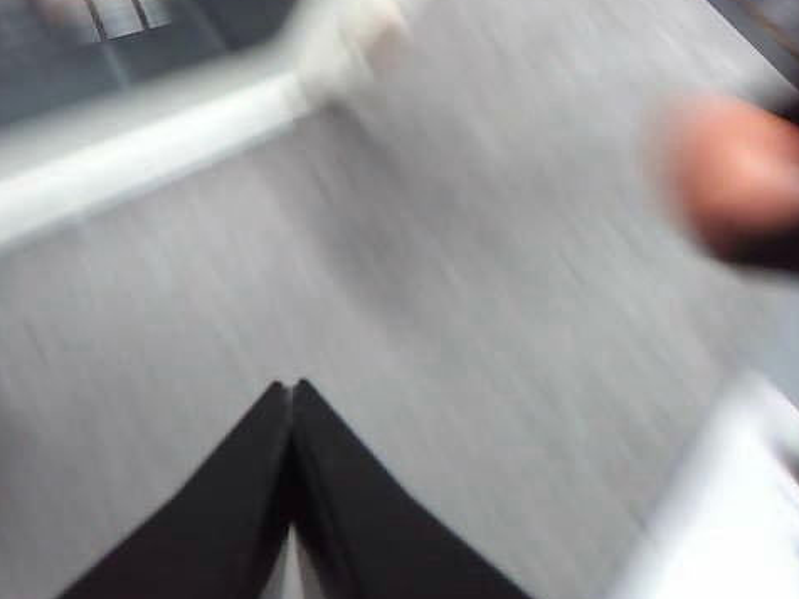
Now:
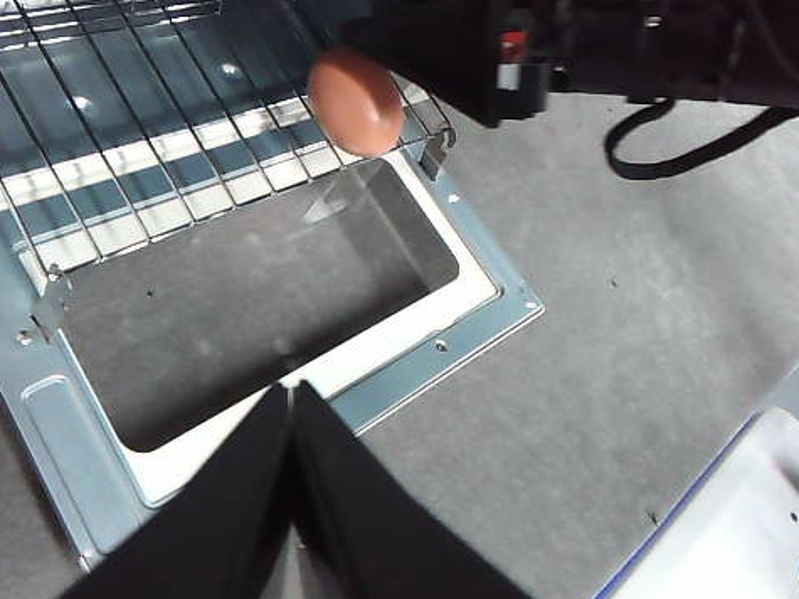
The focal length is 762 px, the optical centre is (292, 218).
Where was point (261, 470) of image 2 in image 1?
on the gripper
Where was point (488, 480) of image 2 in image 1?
[447, 504]
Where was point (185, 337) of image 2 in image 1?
[80, 382]
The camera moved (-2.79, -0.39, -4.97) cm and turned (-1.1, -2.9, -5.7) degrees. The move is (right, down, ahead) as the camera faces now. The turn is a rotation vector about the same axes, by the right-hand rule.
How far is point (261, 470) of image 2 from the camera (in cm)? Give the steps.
In image 1: it moves with the camera, so can't triangulate
Depth ≈ 9.2 cm
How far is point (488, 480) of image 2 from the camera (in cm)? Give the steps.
In image 1: (447, 504)
Lens distortion: small
Without the rotation = (447, 504) rotated by (1.1, 2.9, 5.7) degrees = (458, 506)
Disparity in x = 458 − 488 = -30 px
Pixels from centre = 458 − 292 = 166 px
Depth = (focal length × move right − pixels from centre × move ahead) ÷ disparity = (762 × (-2.79) − 166 × (-4.97)) ÷ (-30) = (-2125.98 − (-825.02)) ÷ (-30) = -1300.96 ÷ (-30) = 43.4 cm
